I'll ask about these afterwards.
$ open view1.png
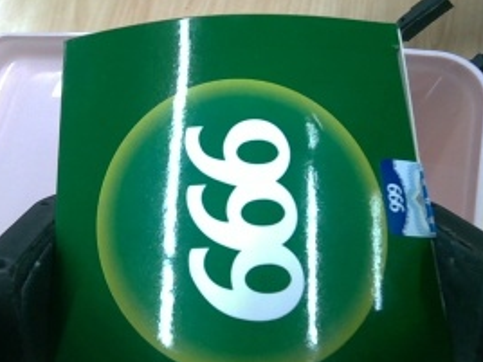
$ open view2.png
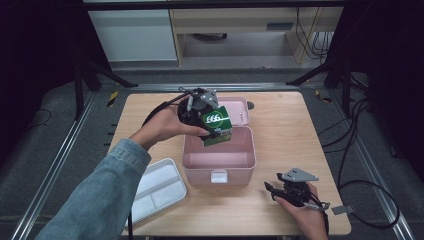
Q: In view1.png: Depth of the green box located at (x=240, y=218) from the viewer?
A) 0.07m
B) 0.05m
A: A)
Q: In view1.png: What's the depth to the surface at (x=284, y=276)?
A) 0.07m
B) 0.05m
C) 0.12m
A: A)
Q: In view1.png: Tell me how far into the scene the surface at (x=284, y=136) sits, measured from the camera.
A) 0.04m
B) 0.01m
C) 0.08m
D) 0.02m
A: C)
